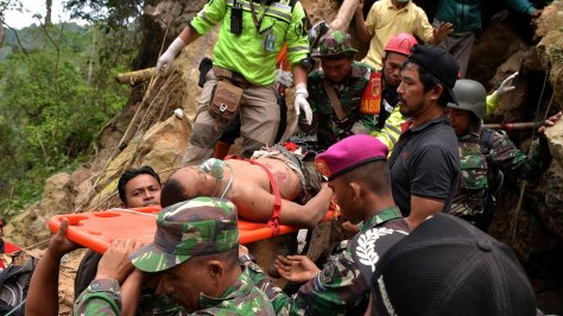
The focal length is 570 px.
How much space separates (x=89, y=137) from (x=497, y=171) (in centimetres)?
1127

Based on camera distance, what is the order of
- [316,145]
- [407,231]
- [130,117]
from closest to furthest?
[407,231] < [316,145] < [130,117]

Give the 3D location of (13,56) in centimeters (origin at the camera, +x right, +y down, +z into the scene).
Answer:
(-1073, -407, 2281)

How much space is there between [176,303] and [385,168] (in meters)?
1.10

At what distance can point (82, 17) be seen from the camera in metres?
13.7

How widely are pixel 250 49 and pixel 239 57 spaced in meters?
0.12

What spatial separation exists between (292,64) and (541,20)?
2.52 meters

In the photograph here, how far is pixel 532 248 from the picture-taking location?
6093mm

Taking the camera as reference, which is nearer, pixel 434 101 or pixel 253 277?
pixel 253 277

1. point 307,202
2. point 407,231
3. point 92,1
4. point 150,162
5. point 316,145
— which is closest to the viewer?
point 407,231

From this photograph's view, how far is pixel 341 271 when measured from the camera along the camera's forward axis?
7.82 feet

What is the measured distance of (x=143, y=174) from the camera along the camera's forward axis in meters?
3.93

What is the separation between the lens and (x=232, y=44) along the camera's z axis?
5.14 metres

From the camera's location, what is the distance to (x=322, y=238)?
199 inches

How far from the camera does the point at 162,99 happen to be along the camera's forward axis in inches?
336

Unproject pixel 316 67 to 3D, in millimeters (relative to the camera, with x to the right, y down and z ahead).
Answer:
(330, -857, 5432)

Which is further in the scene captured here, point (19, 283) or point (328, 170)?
point (19, 283)

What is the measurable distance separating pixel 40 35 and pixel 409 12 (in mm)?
25209

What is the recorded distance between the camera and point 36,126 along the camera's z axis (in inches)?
687

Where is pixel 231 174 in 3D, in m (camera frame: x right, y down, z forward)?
(-0.33, 0.10, 3.71)

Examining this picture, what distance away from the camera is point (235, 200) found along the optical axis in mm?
3568

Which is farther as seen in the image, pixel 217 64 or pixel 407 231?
pixel 217 64

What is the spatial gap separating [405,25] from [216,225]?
5.02 m
